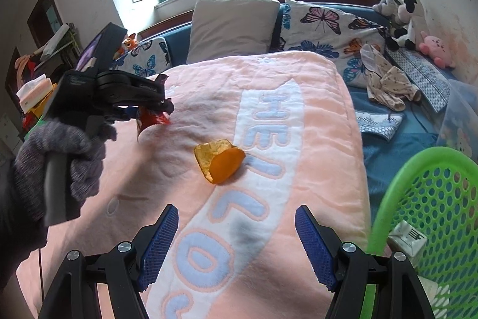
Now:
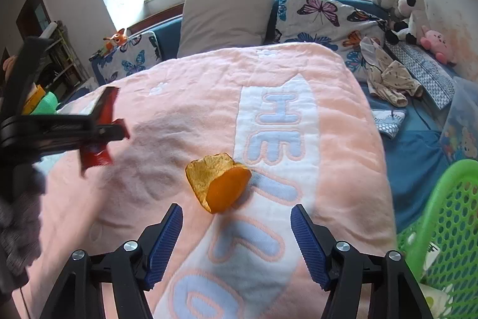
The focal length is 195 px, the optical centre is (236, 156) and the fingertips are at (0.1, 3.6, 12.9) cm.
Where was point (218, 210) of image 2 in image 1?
[218, 182]
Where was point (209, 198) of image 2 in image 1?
[212, 170]
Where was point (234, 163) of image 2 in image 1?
[232, 146]
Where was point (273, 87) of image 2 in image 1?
[269, 90]
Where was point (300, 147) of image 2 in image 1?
[286, 136]
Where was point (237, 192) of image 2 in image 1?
[233, 167]
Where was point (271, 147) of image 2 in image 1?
[263, 137]
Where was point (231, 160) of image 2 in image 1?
[230, 144]
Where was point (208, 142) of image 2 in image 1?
[213, 132]
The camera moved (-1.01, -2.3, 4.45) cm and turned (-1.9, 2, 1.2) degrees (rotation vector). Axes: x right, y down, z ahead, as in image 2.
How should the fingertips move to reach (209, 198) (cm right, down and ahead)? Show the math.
In image 1: (212, 170)
Lens distortion: small
Without the rotation = (212, 170) rotated by (1.9, -2, -1.2) degrees = (205, 164)
Shift in y = 164 - 198 = -34 px
Pixels from centre = 164 - 156 = 8 px
Depth = (focal length * move down - pixels from centre * move ahead) / shift = (195 * (-2.3) - 8 * 4.45) / (-34) = (-448.5 - 35.6) / (-34) = -484.1 / (-34) = 14.2 cm
Right of the camera = (x - centre x) * depth / focal length = (209 - 236) * 14.2 / 195 = -2.0 cm
Down from the camera = (y - centre y) * depth / focal length = (198 - 156) * 14.2 / 195 = 3.1 cm
From the fingertips = (right, down, depth) - fingertips = (-2.0, 3.1, 14.2) - (0.1, 3.6, 12.9) = (-2.1, -0.5, 1.3) cm
Between the fingers? maybe
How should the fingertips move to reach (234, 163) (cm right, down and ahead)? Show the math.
In image 1: (232, 146)
Lens distortion: small
Without the rotation = (232, 146) rotated by (1.9, -2, -1.2) degrees = (225, 140)
Shift in y = 140 - 163 = -23 px
Pixels from centre = 140 - 156 = -16 px
Depth = (focal length * move down - pixels from centre * move ahead) / shift = (195 * (-2.3) - (-16) * 4.45) / (-23) = (-448.5 - (-71.2)) / (-23) = -377.3 / (-23) = 16.4 cm
Right of the camera = (x - centre x) * depth / focal length = (234 - 236) * 16.4 / 195 = -0.2 cm
Down from the camera = (y - centre y) * depth / focal length = (163 - 156) * 16.4 / 195 = 0.6 cm
From the fingertips = (right, down, depth) - fingertips = (-0.2, 0.6, 16.4) - (0.1, 3.6, 12.9) = (-0.3, -3.0, 3.5) cm
Between the fingers? no
